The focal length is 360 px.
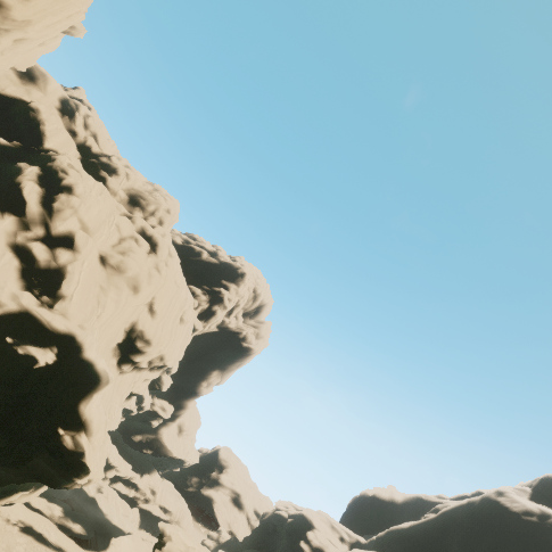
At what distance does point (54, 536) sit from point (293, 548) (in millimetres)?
30276

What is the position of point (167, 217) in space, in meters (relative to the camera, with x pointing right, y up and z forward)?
(-13.58, 7.22, 45.78)

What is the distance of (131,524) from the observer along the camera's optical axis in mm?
50295

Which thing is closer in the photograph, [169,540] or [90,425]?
[90,425]

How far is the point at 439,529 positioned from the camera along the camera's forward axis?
1931 inches

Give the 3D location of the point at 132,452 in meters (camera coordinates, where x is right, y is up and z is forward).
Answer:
(-28.53, -35.06, 71.73)

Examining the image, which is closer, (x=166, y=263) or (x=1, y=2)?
(x=1, y=2)

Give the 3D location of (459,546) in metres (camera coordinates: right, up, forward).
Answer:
(23.25, -34.48, 45.61)

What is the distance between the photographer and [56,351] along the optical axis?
2134cm

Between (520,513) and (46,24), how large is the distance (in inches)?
2763

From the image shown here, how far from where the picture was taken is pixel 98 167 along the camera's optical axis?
1694 inches

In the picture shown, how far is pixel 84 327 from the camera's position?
965 inches

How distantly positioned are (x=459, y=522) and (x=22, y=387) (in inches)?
2194

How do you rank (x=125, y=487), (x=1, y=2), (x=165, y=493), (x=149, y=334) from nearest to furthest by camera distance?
(x=1, y=2) < (x=149, y=334) < (x=125, y=487) < (x=165, y=493)

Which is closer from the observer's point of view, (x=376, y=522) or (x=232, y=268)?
(x=232, y=268)

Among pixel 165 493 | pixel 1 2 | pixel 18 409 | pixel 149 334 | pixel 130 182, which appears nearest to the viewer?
pixel 18 409

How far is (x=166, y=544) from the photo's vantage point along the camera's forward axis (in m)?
24.2

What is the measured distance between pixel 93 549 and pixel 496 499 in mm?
53427

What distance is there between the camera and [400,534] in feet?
165

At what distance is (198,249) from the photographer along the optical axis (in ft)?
191

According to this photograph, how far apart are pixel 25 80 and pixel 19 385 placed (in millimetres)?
38642

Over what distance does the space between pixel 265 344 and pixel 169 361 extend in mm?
38367

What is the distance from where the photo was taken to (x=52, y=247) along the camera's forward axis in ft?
91.6
